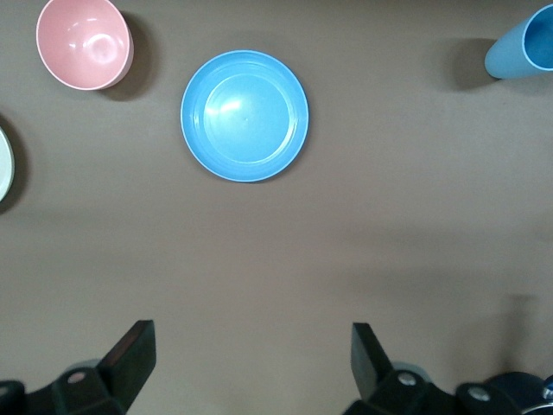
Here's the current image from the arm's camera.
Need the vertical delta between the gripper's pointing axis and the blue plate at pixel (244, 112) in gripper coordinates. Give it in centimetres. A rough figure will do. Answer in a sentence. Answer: The up/down move of the end effector in its own frame that lines it up with the blue plate is 17 cm up.
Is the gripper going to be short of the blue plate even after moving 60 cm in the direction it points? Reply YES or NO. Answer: NO
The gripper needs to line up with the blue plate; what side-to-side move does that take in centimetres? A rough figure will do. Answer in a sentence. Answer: The side offset from the fingertips to the blue plate works out to 4 cm left.
